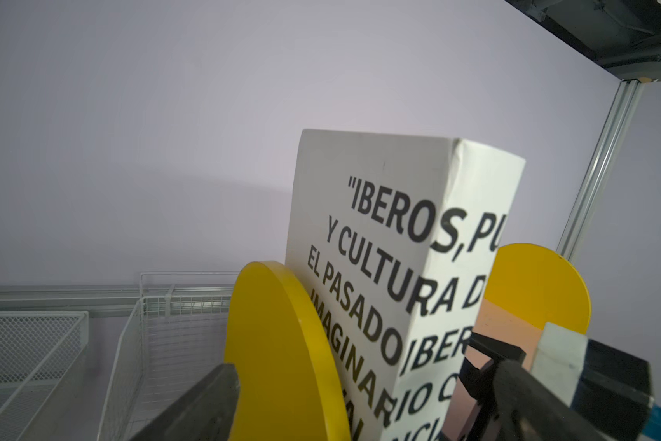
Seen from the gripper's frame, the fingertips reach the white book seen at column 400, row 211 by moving 2 cm right, 5 cm up and 4 cm forward.
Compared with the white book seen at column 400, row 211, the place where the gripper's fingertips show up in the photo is lower.
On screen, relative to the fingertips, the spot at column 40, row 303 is higher.
